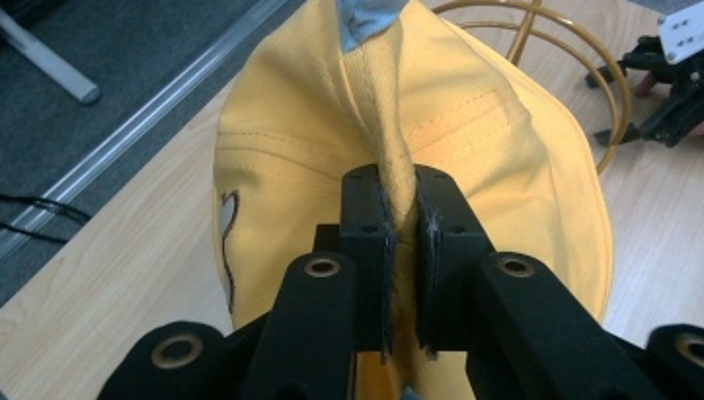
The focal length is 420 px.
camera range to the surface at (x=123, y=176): 121.6 cm
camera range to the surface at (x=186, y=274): 44.9 cm
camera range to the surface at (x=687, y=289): 40.7 cm
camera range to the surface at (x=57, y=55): 138.0 cm
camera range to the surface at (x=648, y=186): 45.4 cm
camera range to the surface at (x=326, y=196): 13.7 cm
